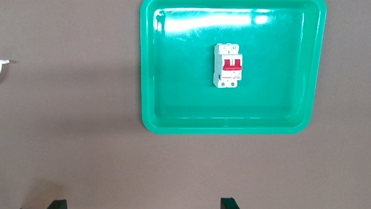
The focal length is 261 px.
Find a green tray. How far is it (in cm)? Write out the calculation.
Pixel: (160, 115)
Opposite edges: (140, 62), (319, 62)
Apparent span = 319 - 140 = 179 px
Actual span ≈ 33.4 cm
Distance from the camera = focal length × actual span / apparent span = 261 × 33.4 / 179 = 48.7 cm
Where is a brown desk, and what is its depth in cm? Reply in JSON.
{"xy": [79, 27], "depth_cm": 49.1}
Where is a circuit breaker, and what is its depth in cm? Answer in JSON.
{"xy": [227, 66], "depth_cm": 44.3}
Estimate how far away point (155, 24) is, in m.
0.489
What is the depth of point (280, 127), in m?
0.516
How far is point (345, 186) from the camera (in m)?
0.572
